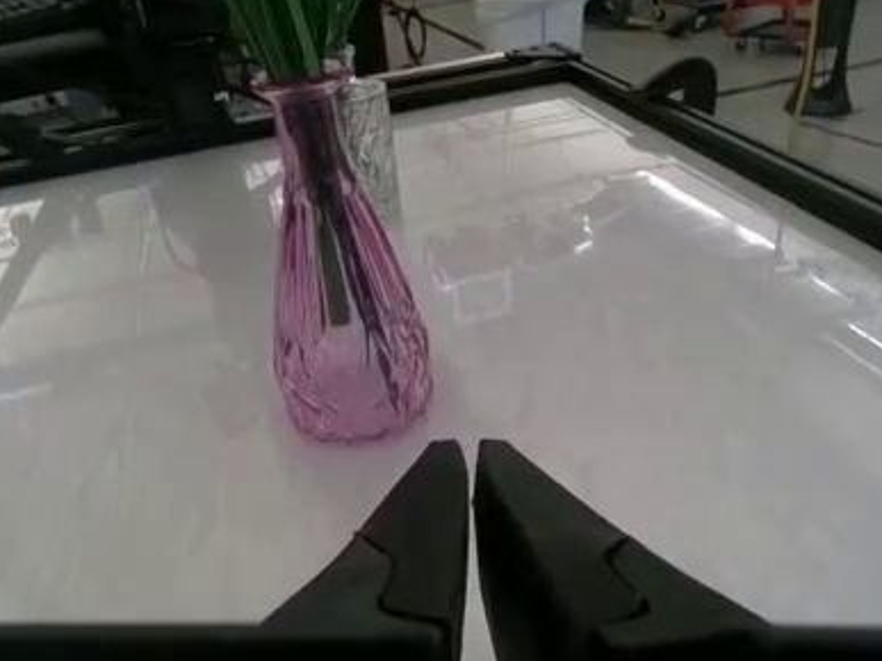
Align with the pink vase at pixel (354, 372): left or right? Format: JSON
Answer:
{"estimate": "left"}
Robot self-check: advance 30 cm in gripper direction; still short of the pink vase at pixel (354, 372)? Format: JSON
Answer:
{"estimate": false}
